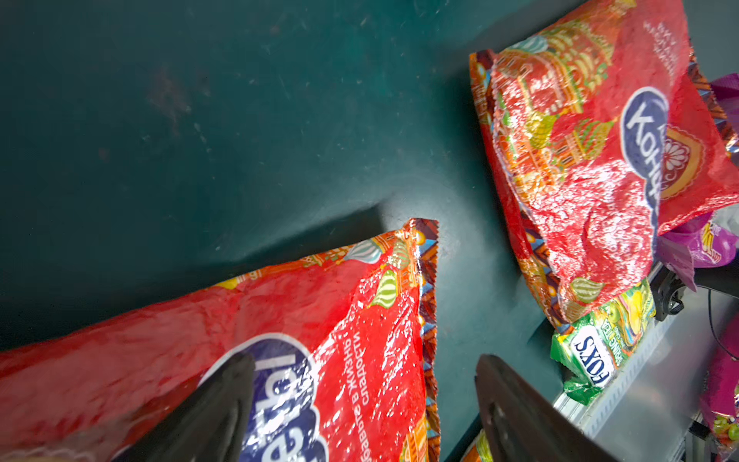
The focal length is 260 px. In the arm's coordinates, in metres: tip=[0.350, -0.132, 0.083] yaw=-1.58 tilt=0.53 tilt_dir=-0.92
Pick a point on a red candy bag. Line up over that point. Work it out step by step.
Red candy bag: at (332, 318)
Going straight down, the gripper lands at: (339, 330)
Error right in the picture ≈ -0.003 m
Error up in the picture ≈ 0.005 m
Picture right, in the arm's axes = (cos(yaw), sin(yaw)) = (cos(-1.58), sin(-1.58)) = (-0.009, -1.000)
Picture up, in the arm's axes = (-sin(yaw), cos(yaw)) = (1.000, -0.009)
Move = error right × picture right + error up × picture up = -0.003 × (-0.009, -1.000) + 0.005 × (1.000, -0.009) = (0.005, 0.003) m
Goal = tip + move = (0.350, -0.132) + (0.005, 0.003) = (0.355, -0.129) m
Distance to move = √(0.005² + 0.003²) = 0.006 m
Lined up before moving (within 0.02 m)? 0.006 < 0.02, so yes
